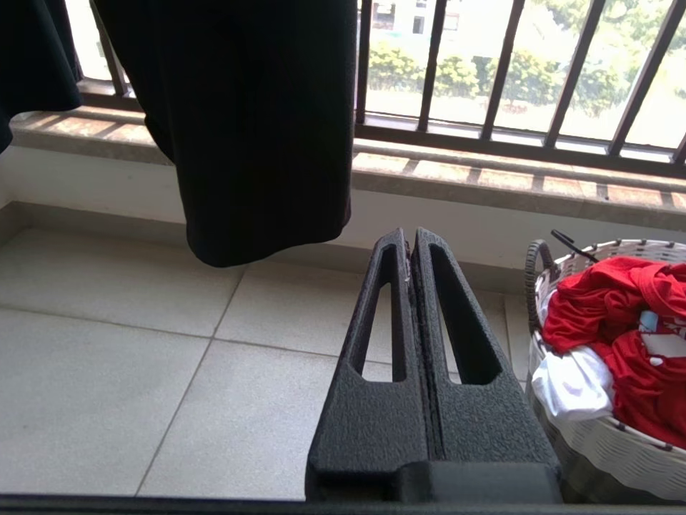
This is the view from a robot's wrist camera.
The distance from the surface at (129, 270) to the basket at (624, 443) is 1.00 metres.
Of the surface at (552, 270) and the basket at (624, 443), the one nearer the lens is the basket at (624, 443).
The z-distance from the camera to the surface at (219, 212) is 0.35 metres.
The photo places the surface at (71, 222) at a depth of 1.16 metres.
